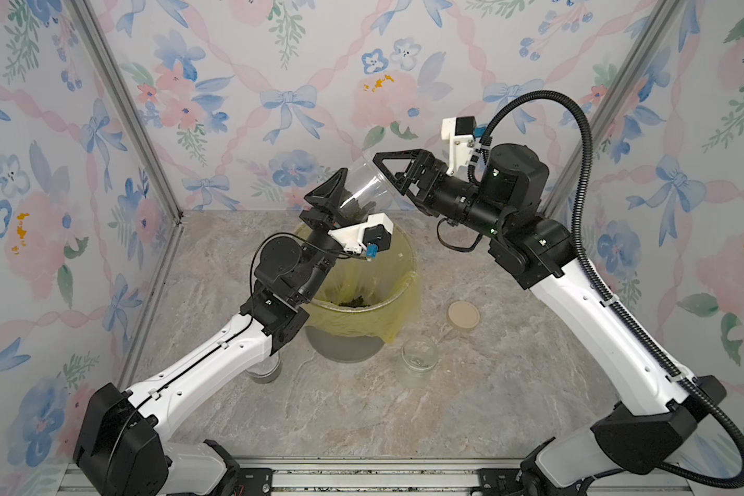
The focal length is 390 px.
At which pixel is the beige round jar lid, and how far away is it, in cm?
(463, 314), 99.4 cm
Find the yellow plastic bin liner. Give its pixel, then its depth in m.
(366, 298), 0.968 m
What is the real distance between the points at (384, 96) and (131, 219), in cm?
73.4
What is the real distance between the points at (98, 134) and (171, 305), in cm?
44.3
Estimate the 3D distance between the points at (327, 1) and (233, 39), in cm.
22.6
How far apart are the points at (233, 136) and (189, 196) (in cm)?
28.3
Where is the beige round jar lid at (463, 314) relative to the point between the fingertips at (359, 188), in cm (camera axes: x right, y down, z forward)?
28.4, 26.4, 35.2
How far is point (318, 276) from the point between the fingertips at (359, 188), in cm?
16.6
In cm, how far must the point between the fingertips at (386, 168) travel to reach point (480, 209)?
16.9
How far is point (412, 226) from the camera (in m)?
1.207
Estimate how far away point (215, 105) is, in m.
0.993
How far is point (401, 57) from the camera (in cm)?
90.7
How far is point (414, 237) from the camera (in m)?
1.182
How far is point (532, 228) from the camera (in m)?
0.500
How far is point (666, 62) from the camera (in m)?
0.823
